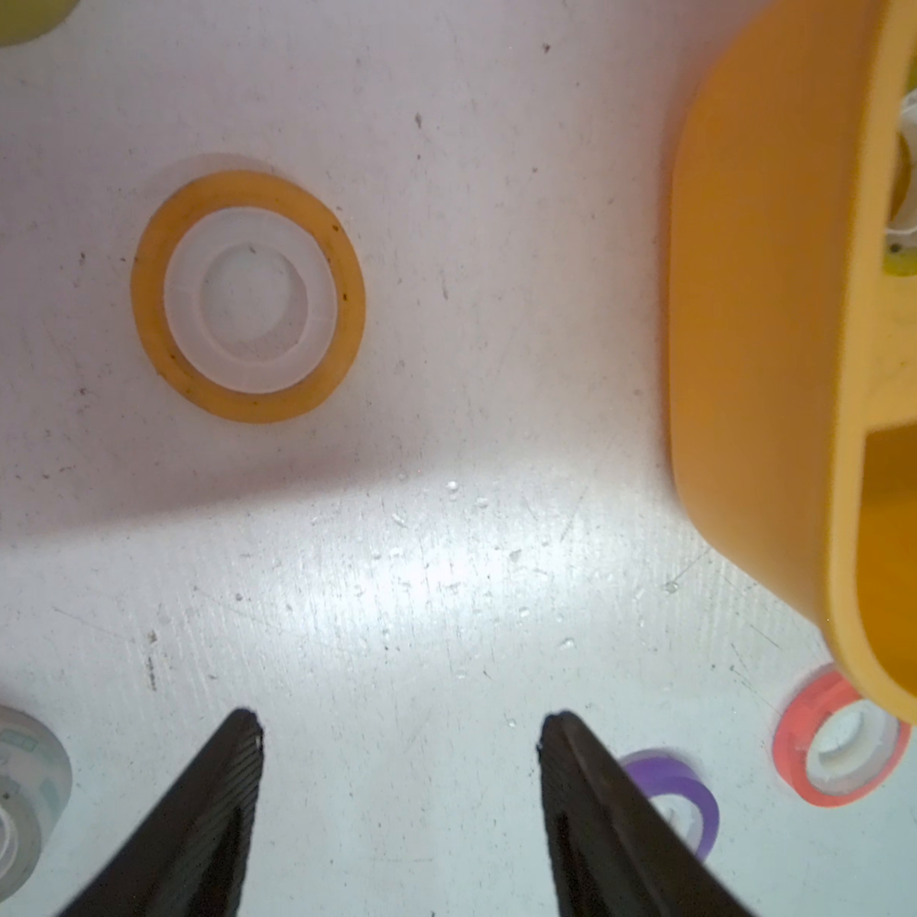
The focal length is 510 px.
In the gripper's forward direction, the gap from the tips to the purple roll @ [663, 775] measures 5.1cm.
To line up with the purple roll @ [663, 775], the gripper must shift right.
